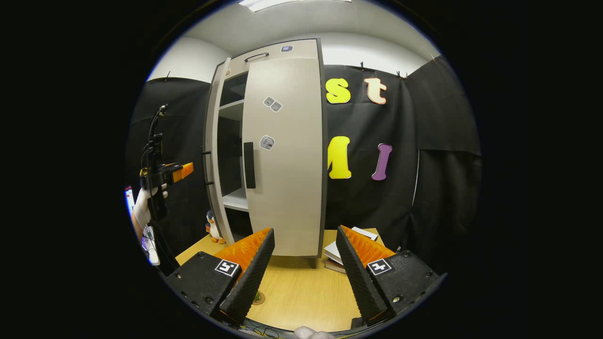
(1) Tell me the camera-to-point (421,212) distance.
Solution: 81.8 centimetres.
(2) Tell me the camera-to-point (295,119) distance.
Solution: 39.8 centimetres.
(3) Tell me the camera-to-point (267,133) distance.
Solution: 40.4 centimetres.
